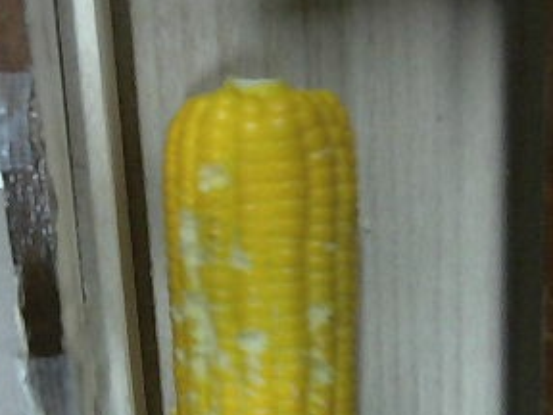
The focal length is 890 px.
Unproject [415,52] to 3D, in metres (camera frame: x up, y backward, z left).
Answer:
(0.043, -0.251, -0.038)

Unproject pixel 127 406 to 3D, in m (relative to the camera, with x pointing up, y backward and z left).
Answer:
(-0.050, -0.222, 0.038)

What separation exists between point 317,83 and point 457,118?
1.60 inches

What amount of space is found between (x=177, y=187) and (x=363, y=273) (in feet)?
0.242

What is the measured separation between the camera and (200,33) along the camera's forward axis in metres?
0.245

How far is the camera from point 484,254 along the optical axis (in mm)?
261

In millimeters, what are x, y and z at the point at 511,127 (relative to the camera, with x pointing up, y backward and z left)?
(22, -256, -66)

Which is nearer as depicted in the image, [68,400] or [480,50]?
[68,400]

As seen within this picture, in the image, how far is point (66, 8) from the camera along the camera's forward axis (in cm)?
20.3

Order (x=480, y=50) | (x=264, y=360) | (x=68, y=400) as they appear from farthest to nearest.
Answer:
(x=480, y=50), (x=264, y=360), (x=68, y=400)

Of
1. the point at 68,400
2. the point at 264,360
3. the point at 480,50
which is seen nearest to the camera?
the point at 68,400

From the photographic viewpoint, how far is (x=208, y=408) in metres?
0.216

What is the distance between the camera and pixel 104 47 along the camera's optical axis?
8.45 inches

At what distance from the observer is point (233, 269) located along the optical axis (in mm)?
207

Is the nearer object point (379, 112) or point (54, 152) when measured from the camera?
point (54, 152)

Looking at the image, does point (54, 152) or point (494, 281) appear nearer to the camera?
point (54, 152)

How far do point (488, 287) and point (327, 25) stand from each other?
8.9cm

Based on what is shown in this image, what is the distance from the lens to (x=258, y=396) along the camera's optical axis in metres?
0.213

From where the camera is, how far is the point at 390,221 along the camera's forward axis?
0.847 ft

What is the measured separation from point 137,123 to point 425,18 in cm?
8.4

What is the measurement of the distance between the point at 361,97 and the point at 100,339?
9.9 centimetres

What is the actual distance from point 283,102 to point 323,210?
27mm

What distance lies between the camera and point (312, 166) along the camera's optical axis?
21.0 centimetres
